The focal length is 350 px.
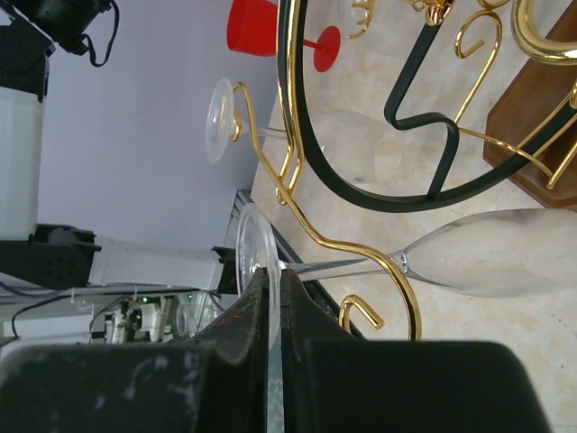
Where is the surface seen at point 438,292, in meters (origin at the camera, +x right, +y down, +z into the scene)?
(0.173, 0.084, 0.405)

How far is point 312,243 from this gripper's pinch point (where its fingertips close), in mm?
479

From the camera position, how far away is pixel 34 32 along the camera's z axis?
0.38 metres

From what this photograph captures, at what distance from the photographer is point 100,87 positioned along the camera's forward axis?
2.169ft

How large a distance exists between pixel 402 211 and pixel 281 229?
467mm

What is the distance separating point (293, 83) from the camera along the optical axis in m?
0.17

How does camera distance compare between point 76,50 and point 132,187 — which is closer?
point 76,50

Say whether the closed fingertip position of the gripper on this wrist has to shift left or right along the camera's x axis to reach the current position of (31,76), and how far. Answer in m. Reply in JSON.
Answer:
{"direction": "left", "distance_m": 0.284}

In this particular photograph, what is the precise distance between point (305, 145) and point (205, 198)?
720 mm

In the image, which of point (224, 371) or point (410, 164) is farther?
point (410, 164)

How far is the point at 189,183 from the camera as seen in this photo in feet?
2.77

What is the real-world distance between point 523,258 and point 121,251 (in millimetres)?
488

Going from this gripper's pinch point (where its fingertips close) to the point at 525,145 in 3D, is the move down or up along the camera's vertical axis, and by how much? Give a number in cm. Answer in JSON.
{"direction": "up", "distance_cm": 8.2}

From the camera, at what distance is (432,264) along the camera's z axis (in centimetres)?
19.9

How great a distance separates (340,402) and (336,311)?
0.55 metres

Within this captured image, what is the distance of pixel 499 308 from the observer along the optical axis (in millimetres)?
345

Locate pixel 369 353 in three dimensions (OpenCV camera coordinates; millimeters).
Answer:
(8, 13, 33)

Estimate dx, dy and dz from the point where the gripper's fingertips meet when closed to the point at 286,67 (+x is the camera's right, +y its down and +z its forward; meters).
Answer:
(0.003, -0.092, 0.016)

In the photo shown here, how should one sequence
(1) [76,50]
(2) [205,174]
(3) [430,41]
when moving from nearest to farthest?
(3) [430,41]
(1) [76,50]
(2) [205,174]

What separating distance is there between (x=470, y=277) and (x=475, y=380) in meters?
0.20

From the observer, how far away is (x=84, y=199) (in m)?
0.75

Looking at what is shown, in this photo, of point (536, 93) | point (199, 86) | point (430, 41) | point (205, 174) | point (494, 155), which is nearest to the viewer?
point (430, 41)

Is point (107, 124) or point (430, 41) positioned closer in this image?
point (430, 41)

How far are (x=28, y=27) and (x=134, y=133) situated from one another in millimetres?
360

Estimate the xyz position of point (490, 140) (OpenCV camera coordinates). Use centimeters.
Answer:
(18.4, -7.2, 31.9)

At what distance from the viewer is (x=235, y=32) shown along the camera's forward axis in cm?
55.2

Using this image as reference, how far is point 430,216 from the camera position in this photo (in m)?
0.42
